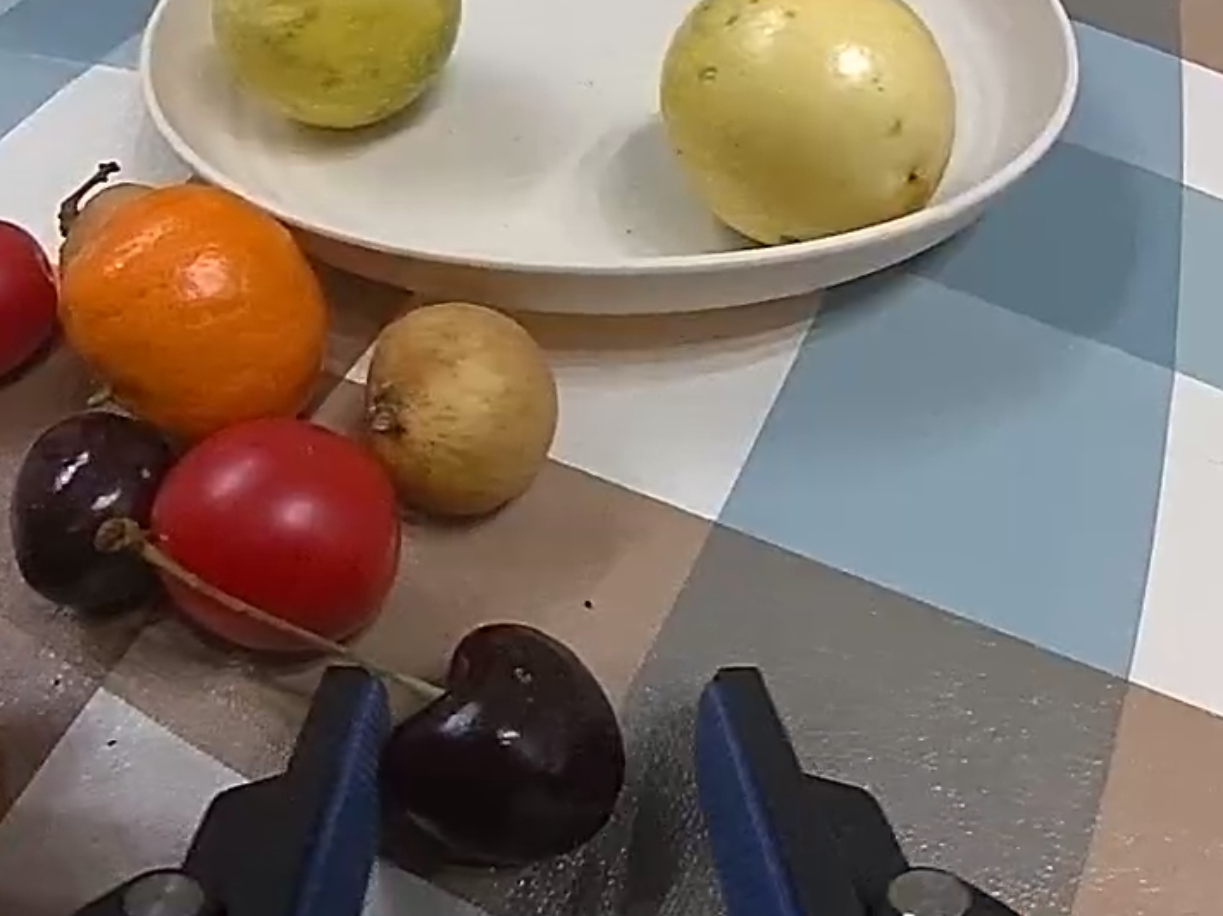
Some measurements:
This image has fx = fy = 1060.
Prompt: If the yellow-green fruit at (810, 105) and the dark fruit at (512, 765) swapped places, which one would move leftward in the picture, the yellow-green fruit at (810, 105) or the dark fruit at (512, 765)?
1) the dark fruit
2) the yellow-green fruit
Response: 2

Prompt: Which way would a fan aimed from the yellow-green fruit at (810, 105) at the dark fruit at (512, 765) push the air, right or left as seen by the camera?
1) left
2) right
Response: 1

